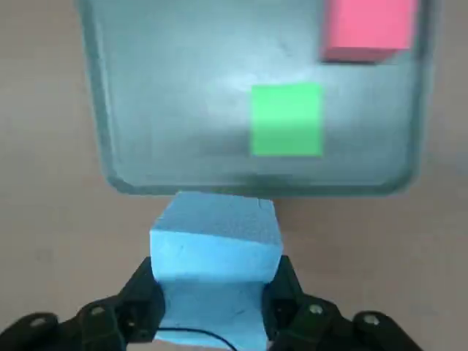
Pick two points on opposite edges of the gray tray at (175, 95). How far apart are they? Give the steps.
Physical size ≈ 36.0 cm
Edge pixels: (92, 99), (423, 99)
Size in the image = 423 - 92 = 331 px
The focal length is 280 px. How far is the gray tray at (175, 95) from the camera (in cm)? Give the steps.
Depth = focal length · physical size / size in the image = 280 · 36.0 / 331 = 30.5 cm
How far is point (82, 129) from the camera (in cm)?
34.5
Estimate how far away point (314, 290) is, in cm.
34.8
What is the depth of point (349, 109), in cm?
29.5
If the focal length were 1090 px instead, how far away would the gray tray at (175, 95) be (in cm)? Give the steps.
Depth = focal length · physical size / size in the image = 1090 · 36.0 / 331 = 118.5 cm
